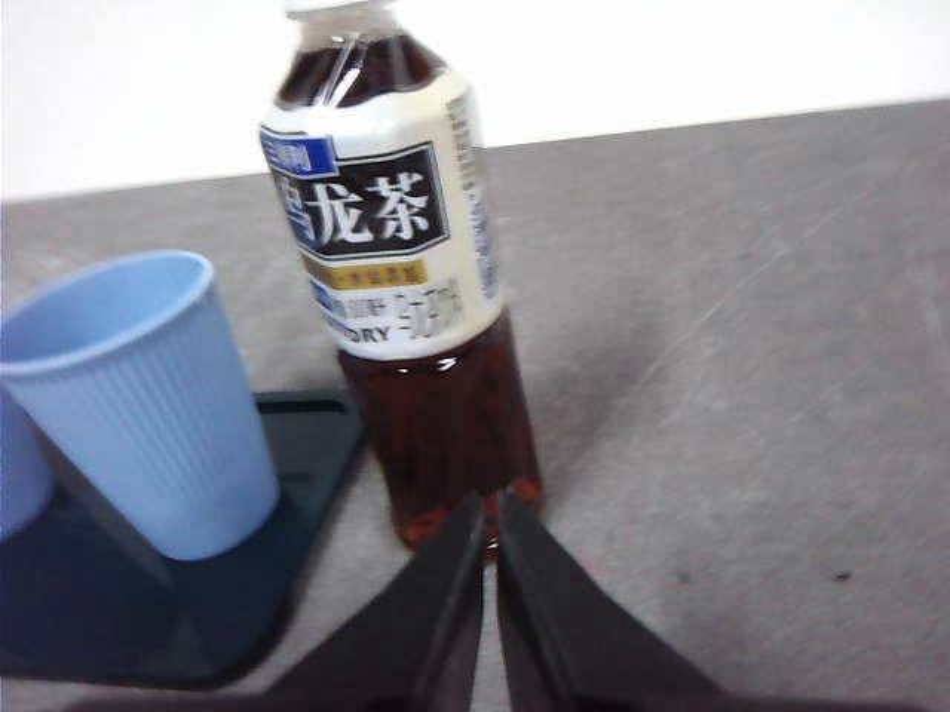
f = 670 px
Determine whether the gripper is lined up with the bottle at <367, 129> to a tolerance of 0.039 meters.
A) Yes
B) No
B) No
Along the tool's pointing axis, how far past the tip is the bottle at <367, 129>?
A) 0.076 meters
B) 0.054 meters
A) 0.076 meters
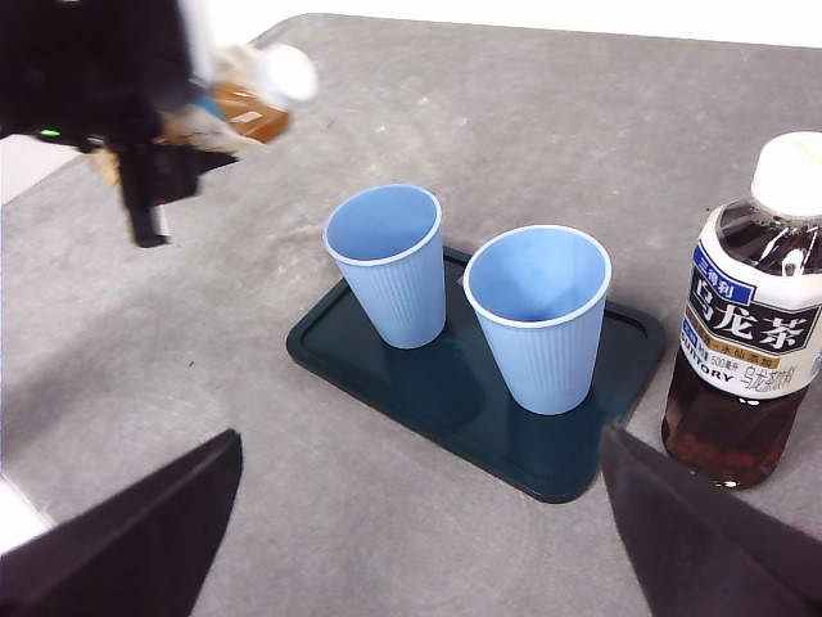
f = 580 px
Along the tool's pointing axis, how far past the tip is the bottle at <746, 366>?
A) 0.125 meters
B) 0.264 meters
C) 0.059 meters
A) 0.125 meters
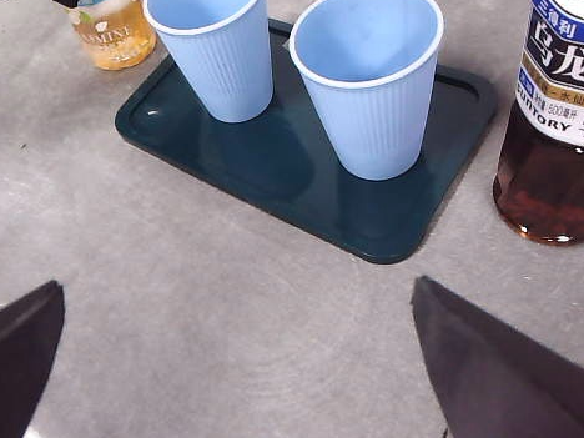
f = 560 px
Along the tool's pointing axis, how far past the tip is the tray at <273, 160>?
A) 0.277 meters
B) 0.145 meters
A) 0.277 meters
